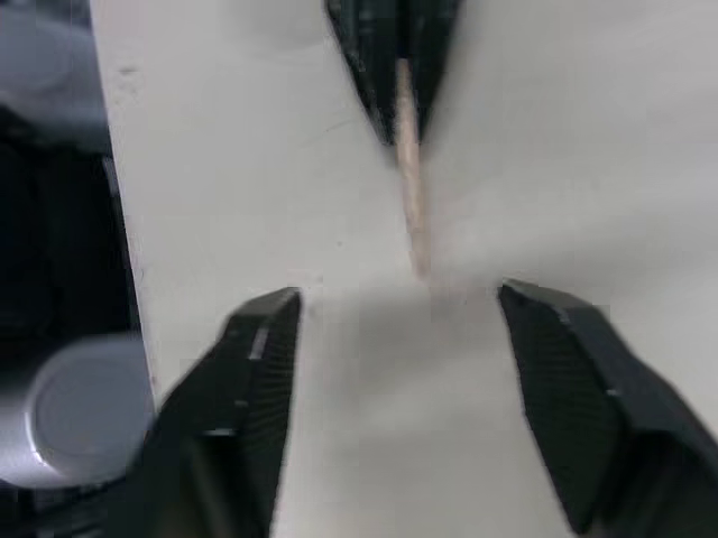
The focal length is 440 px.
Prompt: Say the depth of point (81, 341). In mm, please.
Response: Somewhere near 304 mm.

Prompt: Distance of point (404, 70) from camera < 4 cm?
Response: Nope

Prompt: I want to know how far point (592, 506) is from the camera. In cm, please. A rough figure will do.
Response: Roughly 7 cm from the viewpoint.

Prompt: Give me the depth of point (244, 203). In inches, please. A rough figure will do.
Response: The depth is 5 in.

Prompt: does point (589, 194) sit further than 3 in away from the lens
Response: Yep

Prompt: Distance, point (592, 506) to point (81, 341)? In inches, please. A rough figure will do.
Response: Best guess: 13 in.

